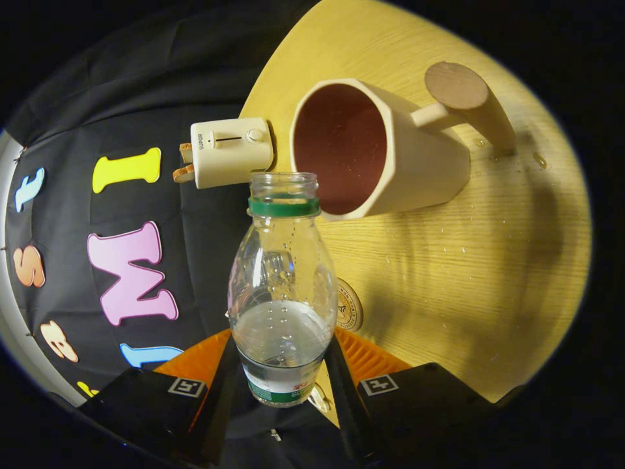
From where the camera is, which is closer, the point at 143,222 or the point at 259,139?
the point at 259,139

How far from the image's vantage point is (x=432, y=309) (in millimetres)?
189

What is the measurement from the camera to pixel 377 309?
0.28 m

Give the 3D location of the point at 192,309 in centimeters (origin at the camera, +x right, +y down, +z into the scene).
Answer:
(-37.8, 27.4, 56.4)

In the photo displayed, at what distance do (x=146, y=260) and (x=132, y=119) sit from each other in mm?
730

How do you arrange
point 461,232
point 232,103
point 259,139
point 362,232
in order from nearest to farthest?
point 461,232, point 362,232, point 259,139, point 232,103

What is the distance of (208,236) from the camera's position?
2.063ft

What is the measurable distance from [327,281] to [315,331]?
0.100ft

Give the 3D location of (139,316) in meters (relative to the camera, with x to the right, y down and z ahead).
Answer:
(-0.552, 0.304, 0.471)

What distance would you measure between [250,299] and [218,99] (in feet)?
3.33

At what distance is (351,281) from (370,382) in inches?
10.27

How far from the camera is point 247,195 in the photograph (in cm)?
71.2

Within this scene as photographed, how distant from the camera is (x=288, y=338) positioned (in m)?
0.09

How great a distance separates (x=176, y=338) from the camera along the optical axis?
516 mm

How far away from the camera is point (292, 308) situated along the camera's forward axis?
0.09 metres

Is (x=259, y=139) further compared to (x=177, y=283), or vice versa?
(x=177, y=283)

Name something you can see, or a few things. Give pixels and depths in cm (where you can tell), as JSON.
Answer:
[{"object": "toy toaster", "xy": [231, 151], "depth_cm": 35.3}, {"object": "round coaster", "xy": [349, 306], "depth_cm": 32.9}, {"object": "cream cup", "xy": [384, 150]}]

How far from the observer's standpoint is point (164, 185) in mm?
584
